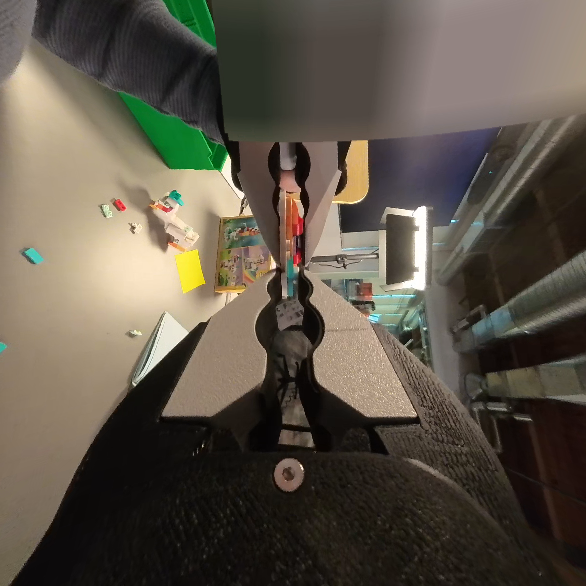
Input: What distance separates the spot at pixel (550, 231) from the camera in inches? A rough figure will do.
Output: Close to 115 inches.
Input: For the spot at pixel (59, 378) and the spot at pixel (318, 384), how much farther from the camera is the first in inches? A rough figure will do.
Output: Close to 9 inches.
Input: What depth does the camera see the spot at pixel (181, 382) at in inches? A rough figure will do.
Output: That's 3 inches.
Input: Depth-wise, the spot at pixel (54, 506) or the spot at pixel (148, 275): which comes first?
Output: It's the spot at pixel (54, 506).
